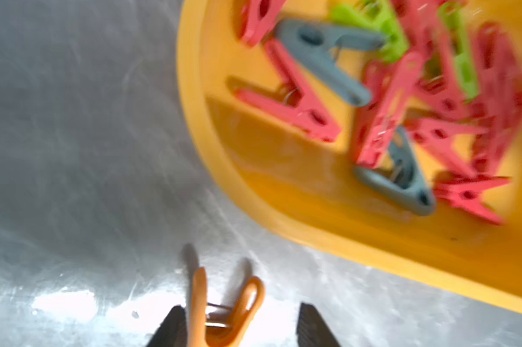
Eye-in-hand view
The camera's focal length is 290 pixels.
If the orange clothespin at column 209, row 343 were pushed straight away from the clothespins at column 385, row 95, which way would it move from the camera's view, right or left?
Left
Which would a vertical shutter slit moving right-to-left across the frame expose last, the clothespins at column 385, row 95 or the orange clothespin at column 209, row 343?
The orange clothespin
